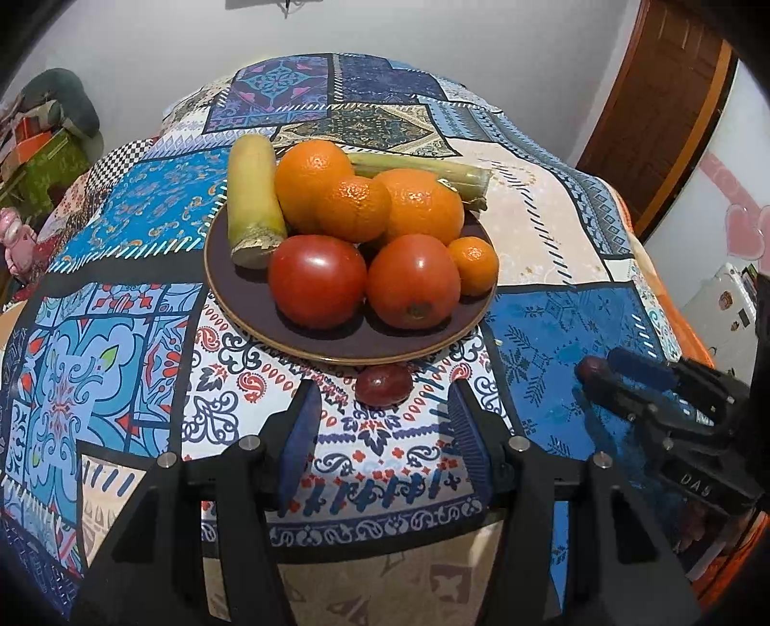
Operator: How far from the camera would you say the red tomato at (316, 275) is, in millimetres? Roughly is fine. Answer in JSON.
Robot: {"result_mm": 124}
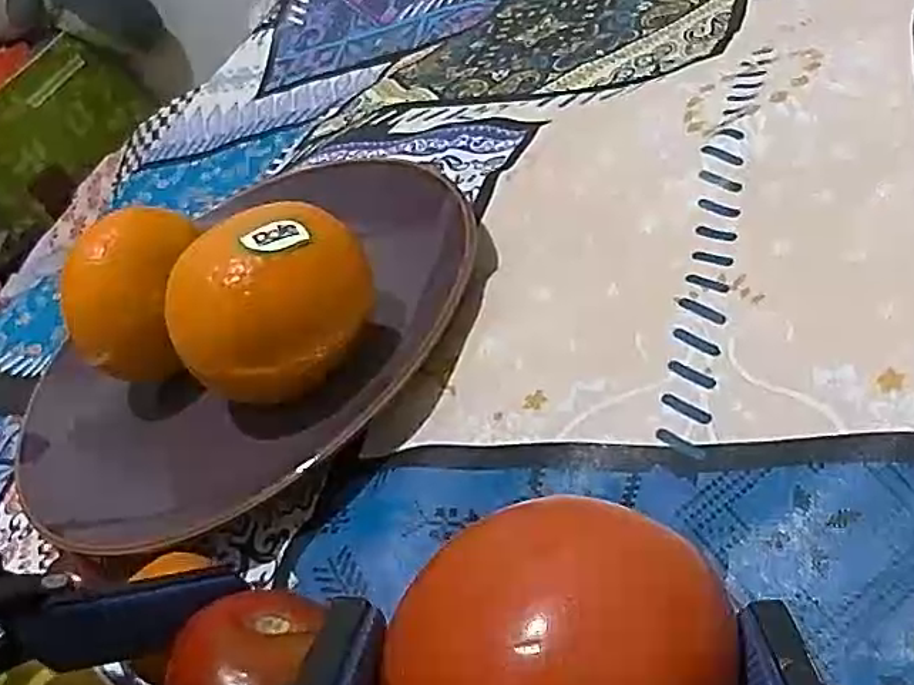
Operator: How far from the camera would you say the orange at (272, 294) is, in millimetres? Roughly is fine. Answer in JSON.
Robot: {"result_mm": 247}
